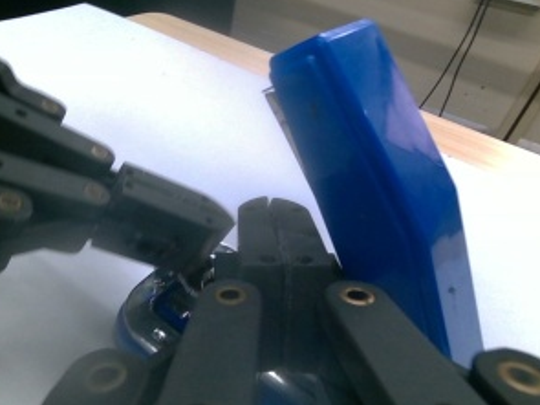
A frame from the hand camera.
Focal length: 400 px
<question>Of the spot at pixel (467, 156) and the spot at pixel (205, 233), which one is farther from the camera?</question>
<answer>The more distant is the spot at pixel (467, 156).</answer>
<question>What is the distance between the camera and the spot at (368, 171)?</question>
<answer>It's 7.1 cm away.</answer>
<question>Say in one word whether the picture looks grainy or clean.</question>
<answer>Grainy</answer>
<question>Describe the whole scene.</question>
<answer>Dark gray gripper fingers with brass-colored fasteners reach in over a white tabletop with a light wood edge. A glossy blue object stands tilted on the right, and shiny metal and blue parts show low down behind the fingers. A pale wall and thin dark cables are visible in the background.</answer>
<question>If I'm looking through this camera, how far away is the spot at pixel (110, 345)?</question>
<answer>That's 13.9 cm.</answer>
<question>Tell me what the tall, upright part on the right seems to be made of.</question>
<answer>It seems to be made mostly of smooth, glossy plastic.</answer>
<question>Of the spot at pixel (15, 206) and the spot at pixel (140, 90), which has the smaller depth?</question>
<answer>I'd say the spot at pixel (15, 206).</answer>
